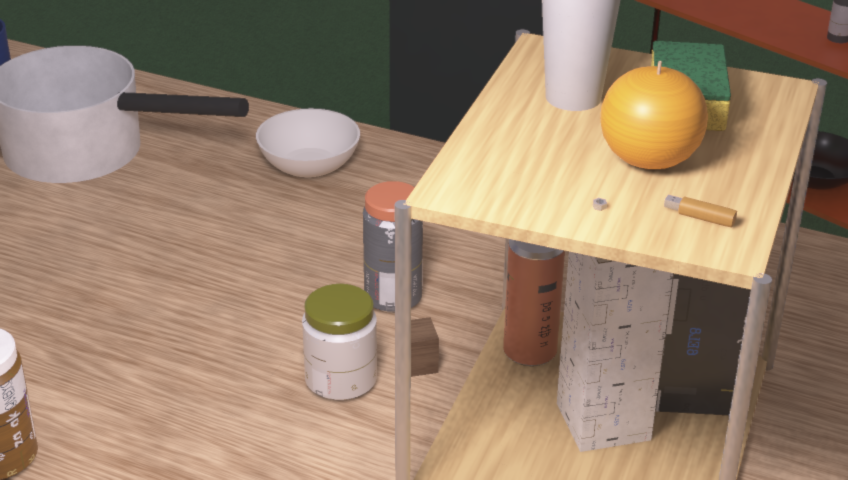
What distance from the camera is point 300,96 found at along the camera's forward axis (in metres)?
3.721

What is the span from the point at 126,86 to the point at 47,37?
243.6 centimetres

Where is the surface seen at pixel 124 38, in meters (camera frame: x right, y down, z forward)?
(-0.832, -0.560, 3.987)

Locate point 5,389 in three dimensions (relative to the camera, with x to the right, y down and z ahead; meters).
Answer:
(-0.357, 0.127, 1.224)

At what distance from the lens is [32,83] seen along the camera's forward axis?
177.2 centimetres

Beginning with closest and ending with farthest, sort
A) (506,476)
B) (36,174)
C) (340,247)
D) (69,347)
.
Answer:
1. (506,476)
2. (69,347)
3. (340,247)
4. (36,174)

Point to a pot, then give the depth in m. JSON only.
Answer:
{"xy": [86, 129], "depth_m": 1.655}

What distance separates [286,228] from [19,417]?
0.444 metres

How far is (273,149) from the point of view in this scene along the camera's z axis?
1725mm

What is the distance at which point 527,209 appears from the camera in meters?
1.069

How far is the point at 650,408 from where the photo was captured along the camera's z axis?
1.287m

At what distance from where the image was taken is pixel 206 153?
1.745m

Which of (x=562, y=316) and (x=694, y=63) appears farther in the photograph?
(x=562, y=316)

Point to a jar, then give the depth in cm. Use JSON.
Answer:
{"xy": [384, 245], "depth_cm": 143.1}

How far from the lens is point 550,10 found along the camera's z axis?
1149 millimetres

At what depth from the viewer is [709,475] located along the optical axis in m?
1.273

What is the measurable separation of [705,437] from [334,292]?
0.369m

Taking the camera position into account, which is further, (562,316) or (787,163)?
(562,316)

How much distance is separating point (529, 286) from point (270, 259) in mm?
347
